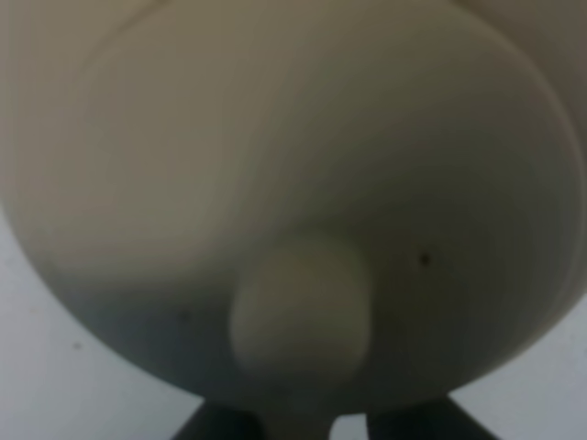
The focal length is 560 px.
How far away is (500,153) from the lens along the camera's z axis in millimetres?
66

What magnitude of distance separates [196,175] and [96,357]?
0.127m

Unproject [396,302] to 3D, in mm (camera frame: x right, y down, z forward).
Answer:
(13, 11, 74)

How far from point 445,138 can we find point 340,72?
0.015 metres

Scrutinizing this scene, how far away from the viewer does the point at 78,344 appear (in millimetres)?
171

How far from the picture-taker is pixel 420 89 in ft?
0.208

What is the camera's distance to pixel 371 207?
6.8cm

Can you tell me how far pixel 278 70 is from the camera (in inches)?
2.44

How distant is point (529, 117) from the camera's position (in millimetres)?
65

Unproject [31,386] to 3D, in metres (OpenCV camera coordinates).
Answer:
(-0.086, 0.054, 0.184)

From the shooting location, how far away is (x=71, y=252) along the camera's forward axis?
0.073 metres

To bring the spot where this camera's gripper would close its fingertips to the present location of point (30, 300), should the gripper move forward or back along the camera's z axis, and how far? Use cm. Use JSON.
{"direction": "forward", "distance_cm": 4.3}

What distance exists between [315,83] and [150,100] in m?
0.019

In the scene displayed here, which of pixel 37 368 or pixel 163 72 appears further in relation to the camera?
pixel 37 368

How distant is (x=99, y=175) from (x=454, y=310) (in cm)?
4.9

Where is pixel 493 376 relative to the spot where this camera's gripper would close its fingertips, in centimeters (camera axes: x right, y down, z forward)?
(5.4, 1.4, 4.1)

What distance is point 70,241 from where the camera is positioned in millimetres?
73

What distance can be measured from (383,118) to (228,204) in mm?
21

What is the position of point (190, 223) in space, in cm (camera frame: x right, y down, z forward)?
(-1.3, 0.0, 6.9)

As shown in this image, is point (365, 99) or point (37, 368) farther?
point (37, 368)

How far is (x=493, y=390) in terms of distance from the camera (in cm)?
16.3

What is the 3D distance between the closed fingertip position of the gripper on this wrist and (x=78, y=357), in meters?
0.089

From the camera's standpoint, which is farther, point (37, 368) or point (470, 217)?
point (37, 368)

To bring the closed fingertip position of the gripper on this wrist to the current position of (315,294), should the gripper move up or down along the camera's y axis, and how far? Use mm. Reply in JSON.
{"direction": "up", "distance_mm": 21}
